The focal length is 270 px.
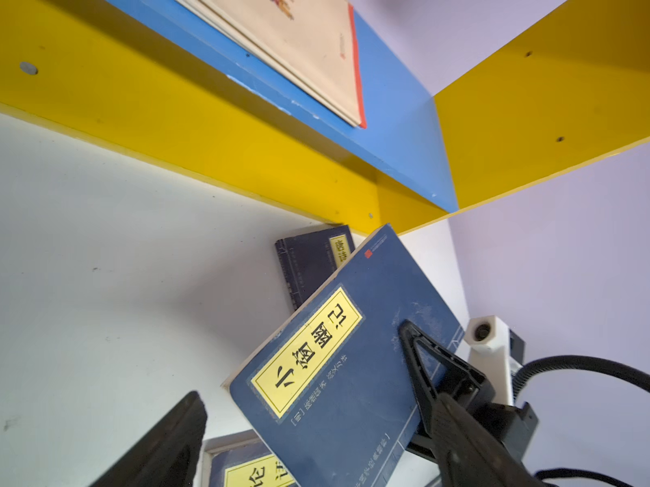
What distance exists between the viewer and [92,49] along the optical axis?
242 mm

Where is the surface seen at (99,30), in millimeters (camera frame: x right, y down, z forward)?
(-208, -184, 250)

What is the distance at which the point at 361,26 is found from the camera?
341 millimetres

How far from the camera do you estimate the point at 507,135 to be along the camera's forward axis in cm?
37.6

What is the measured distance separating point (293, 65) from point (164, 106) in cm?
15.7

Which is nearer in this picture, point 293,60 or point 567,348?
point 293,60

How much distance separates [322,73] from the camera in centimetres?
23.1

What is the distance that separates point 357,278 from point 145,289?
0.601ft

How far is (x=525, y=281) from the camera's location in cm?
67.0

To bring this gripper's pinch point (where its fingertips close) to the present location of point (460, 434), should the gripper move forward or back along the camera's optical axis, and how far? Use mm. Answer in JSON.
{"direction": "back", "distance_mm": 17}

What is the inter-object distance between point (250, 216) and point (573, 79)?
0.410 m

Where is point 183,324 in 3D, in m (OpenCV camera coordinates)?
(-0.130, 0.069, 0.245)

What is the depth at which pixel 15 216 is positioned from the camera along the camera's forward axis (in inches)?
7.45

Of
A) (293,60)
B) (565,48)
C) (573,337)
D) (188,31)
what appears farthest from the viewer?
(573,337)

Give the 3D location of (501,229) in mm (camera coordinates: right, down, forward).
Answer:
(454, -32, 716)

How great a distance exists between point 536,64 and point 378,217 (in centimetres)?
28.4

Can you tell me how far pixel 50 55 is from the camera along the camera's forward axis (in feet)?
0.721

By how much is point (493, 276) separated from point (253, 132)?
2.227 ft

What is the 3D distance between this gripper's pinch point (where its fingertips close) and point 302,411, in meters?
0.097

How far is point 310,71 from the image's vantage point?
0.219 metres

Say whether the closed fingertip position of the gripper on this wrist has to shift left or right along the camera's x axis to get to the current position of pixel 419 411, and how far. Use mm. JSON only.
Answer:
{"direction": "right", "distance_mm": 78}

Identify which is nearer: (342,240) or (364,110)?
(364,110)

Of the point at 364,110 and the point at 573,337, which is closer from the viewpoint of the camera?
the point at 364,110

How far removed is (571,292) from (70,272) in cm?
84.2

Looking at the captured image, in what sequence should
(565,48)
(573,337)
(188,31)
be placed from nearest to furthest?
(188,31) → (565,48) → (573,337)

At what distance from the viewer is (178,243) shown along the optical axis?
261 millimetres

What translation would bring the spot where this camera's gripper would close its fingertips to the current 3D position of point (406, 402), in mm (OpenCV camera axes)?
(66, 66, 122)
